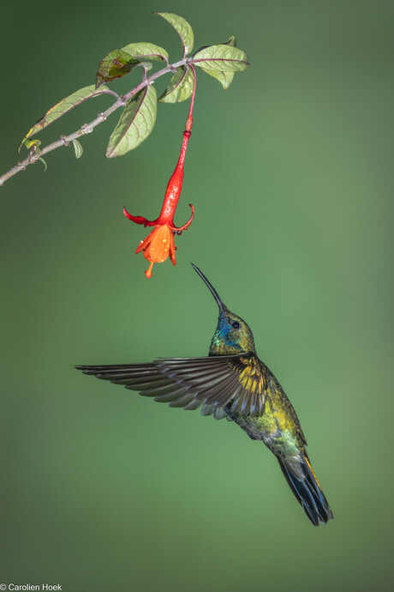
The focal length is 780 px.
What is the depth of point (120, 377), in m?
0.28
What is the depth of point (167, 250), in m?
0.29
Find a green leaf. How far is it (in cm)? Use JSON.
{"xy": [64, 108], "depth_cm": 28.4}
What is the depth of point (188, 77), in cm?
28.6
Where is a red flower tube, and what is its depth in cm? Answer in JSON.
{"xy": [166, 216], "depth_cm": 29.8}
